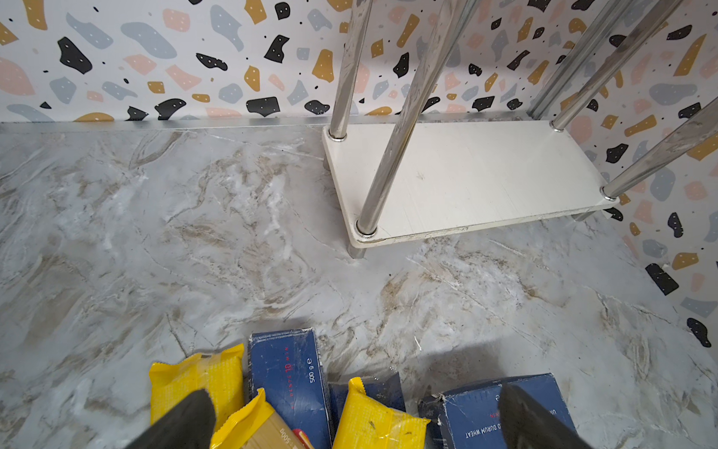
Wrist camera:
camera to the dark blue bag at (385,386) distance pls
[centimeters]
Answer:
31.5
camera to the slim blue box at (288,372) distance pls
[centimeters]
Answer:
29.4
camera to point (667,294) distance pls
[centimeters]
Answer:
55.0
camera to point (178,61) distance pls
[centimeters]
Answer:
43.2
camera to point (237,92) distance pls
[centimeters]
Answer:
49.7
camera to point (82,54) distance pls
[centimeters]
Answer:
38.6
